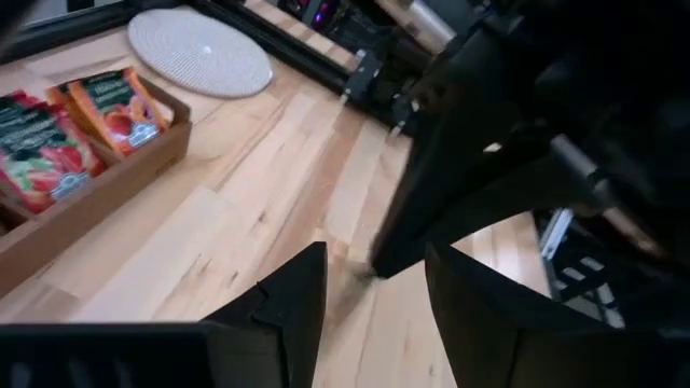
Q1. I'd like the distance from the camera to the wooden tray seen at (44, 232).
A1. 0.237 m.

Q2. Measure the sideways offset of the wooden tray seen at (44, 232) from the jaws.
A2. Left by 0.218 m.

